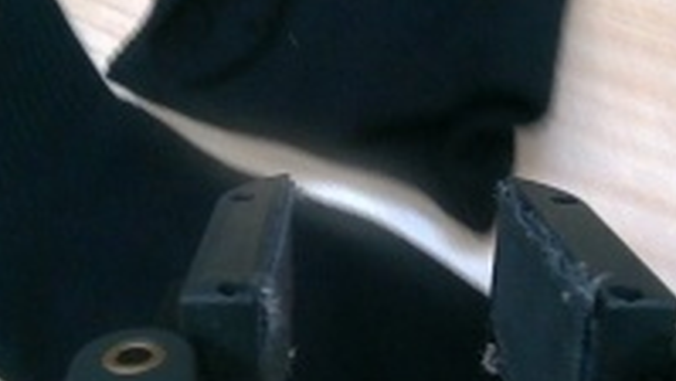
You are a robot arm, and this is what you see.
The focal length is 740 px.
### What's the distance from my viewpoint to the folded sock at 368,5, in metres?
I'd estimate 0.216 m.

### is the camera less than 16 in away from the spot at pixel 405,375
yes

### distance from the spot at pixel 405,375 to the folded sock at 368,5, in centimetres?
Straight line: 10.7 cm.

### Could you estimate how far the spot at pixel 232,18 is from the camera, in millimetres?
224 mm, roughly.

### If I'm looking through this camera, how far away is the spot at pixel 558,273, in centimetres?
Estimated at 8.2 cm.

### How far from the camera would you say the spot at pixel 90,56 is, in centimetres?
The spot at pixel 90,56 sits about 23.4 cm away.

